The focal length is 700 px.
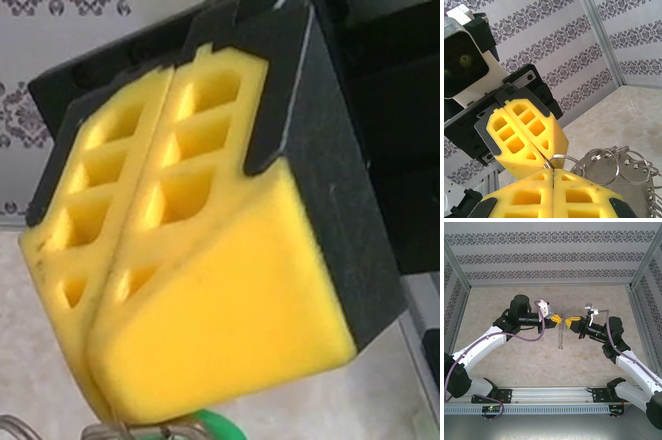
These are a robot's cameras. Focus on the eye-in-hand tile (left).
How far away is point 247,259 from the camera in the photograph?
10.0cm

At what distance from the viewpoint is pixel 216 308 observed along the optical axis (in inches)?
3.94

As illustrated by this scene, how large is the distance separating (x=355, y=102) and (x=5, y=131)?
0.585 meters

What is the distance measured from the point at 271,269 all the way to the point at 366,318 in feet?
0.082

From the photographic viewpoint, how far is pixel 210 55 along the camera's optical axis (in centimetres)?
13.0

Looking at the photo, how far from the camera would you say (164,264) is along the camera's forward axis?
99mm

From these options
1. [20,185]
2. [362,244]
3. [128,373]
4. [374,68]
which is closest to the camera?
[128,373]

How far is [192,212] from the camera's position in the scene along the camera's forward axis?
0.112 metres

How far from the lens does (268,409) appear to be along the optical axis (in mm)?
494

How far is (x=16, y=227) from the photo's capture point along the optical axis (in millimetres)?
668

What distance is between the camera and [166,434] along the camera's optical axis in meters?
0.108

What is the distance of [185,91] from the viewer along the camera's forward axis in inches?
4.96

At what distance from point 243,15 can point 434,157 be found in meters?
0.049

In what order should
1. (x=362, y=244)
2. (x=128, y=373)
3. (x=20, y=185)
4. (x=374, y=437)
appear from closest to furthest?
(x=128, y=373) < (x=362, y=244) < (x=374, y=437) < (x=20, y=185)

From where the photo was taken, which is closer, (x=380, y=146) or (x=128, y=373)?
(x=128, y=373)

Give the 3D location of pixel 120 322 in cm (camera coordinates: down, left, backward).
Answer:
(1.4, 1.4, -9.6)

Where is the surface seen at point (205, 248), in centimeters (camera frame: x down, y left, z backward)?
(0.4, 0.2, -9.8)

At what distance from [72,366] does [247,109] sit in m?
0.048

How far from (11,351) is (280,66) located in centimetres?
44.6

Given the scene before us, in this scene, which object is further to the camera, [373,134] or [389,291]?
[373,134]

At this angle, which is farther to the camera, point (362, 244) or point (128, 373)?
point (362, 244)

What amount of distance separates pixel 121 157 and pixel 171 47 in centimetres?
4.0

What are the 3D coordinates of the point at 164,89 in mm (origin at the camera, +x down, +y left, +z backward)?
(-23, 10, -130)
